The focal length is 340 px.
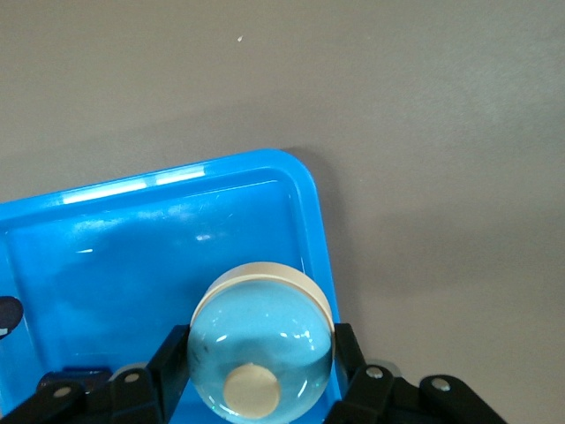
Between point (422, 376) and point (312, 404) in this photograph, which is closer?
point (312, 404)

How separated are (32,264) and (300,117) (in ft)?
0.96

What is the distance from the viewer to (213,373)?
0.12 meters

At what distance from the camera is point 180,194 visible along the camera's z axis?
286 millimetres

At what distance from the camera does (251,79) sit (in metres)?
0.27

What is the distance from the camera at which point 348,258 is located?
0.28 meters

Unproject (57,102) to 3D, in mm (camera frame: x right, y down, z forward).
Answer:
(-203, -99, 303)

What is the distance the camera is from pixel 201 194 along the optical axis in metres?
0.29

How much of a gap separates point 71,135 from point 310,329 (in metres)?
0.29

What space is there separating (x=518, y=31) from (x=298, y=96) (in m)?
0.16

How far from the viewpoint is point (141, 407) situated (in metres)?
0.09

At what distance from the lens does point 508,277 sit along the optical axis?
0.26 metres

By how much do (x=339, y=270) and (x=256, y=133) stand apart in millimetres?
131

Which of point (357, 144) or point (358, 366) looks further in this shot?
point (357, 144)

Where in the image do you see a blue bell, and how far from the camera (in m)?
(261, 350), 0.119 m

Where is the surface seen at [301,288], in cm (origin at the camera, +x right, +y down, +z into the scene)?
(0.7, 3.0, 13.7)

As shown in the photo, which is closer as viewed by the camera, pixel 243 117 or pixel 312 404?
pixel 312 404

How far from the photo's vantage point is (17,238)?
12.89 inches
